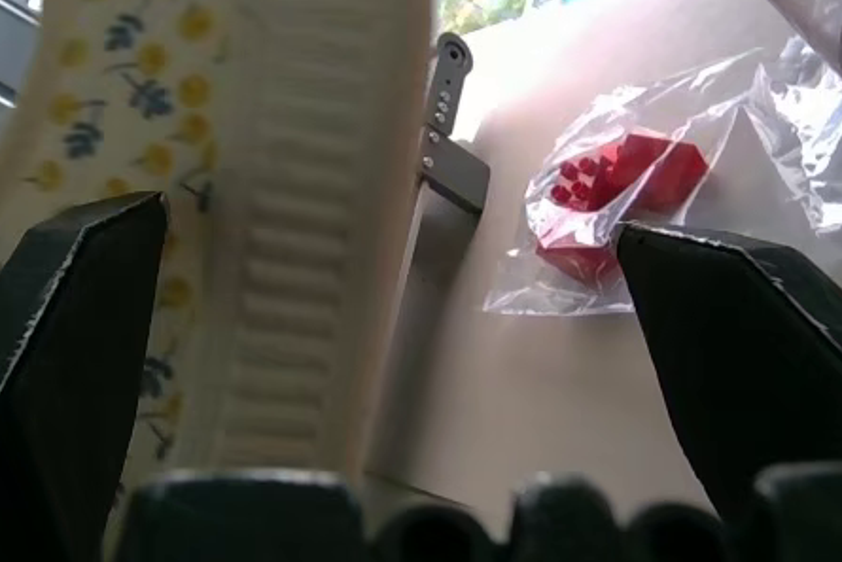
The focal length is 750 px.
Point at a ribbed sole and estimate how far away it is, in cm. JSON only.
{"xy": [315, 180], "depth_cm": 11.1}
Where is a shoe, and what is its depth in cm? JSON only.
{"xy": [229, 65], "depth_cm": 12.0}
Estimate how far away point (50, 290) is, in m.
0.067
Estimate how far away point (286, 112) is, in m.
0.113
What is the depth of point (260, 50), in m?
0.117
